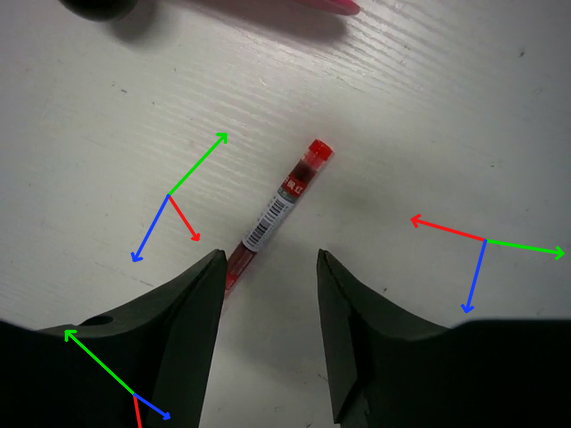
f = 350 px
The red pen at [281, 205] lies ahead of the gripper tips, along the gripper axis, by 2 cm.
